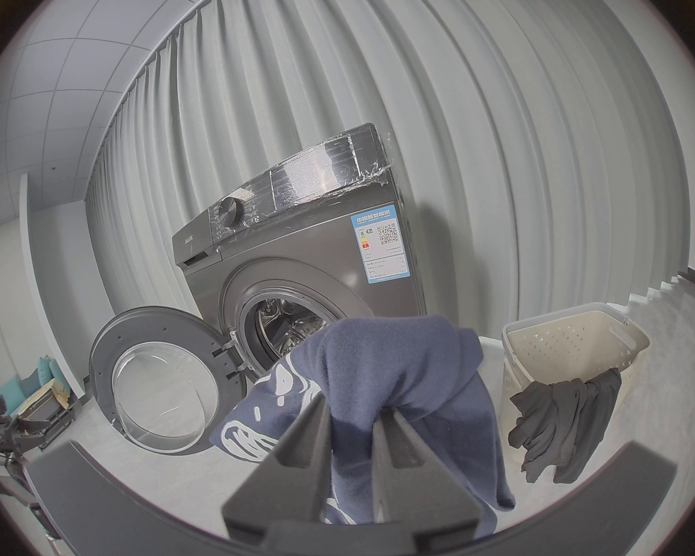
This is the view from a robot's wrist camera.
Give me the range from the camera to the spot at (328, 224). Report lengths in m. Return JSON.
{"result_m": 0.317}

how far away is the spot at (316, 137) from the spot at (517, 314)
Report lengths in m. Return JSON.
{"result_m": 1.176}

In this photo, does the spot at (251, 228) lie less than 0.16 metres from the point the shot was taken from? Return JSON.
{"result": false}

